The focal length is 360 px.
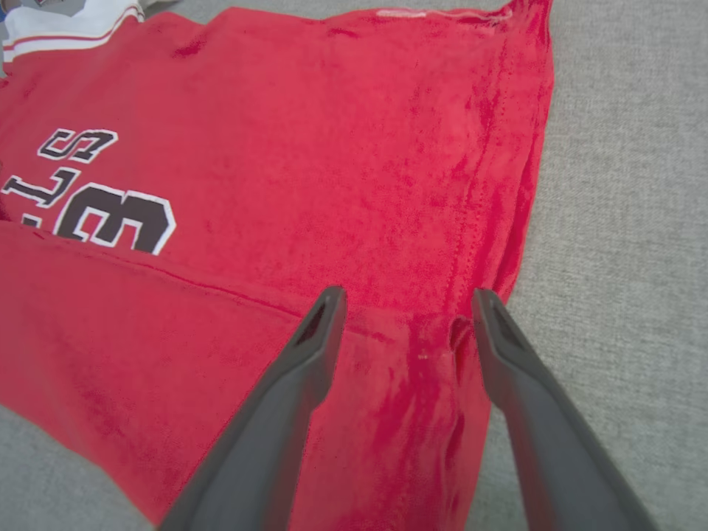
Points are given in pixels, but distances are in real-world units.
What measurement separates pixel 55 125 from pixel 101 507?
23.3cm

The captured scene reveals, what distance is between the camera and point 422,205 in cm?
13.7

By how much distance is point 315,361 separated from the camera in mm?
83

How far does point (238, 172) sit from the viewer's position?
0.175 metres

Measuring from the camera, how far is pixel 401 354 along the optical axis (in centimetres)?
11.9

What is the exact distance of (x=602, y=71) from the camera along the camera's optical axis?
0.141m

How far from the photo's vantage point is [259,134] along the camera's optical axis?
7.06 inches

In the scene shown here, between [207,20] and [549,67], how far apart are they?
0.230 metres

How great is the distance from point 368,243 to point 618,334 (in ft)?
0.294

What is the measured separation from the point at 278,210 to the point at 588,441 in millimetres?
136

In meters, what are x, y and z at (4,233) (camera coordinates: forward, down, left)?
(0.215, -0.018, 0.195)

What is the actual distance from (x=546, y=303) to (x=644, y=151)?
0.071 m

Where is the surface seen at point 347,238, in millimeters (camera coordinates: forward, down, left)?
(144, -11, 2)

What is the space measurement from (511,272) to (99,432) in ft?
0.556

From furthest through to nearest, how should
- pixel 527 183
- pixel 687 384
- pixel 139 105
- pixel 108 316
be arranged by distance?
1. pixel 139 105
2. pixel 108 316
3. pixel 527 183
4. pixel 687 384

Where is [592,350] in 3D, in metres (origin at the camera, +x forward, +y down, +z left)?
(0.105, 0.027, -0.074)

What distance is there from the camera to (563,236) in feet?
0.393

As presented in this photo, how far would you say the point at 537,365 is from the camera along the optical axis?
0.075 metres

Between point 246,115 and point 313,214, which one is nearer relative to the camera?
point 313,214

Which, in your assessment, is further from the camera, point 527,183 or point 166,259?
point 166,259

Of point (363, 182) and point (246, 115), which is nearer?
point (363, 182)

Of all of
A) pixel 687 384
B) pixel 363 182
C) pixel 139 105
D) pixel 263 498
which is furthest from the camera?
pixel 139 105

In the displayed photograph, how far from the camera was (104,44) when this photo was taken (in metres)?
0.266
